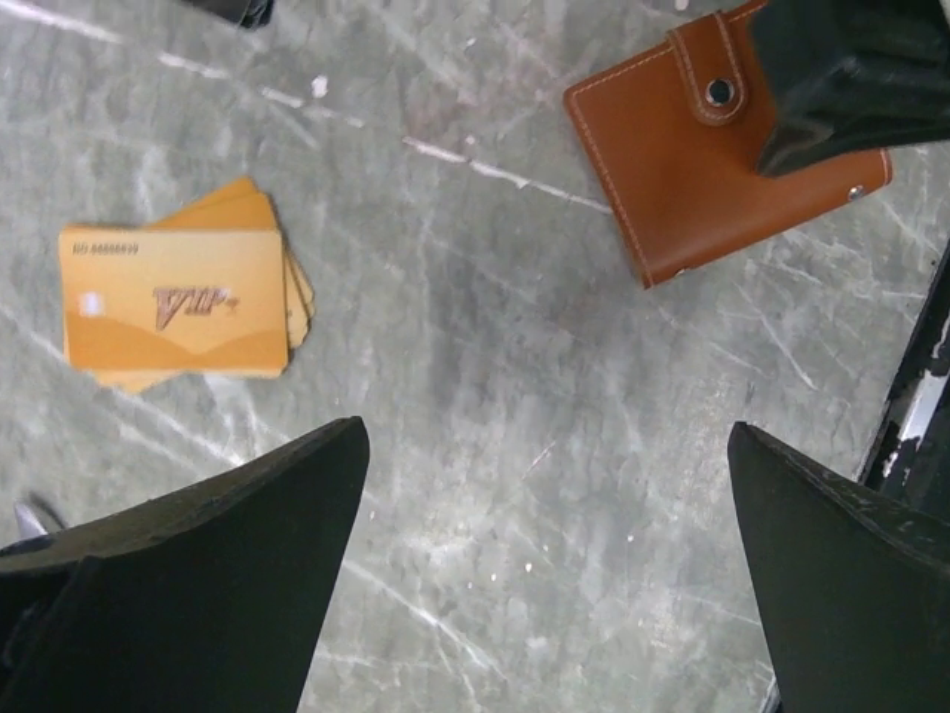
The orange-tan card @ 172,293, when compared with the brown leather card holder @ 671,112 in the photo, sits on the left.
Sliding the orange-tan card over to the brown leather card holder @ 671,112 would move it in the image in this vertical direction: up.
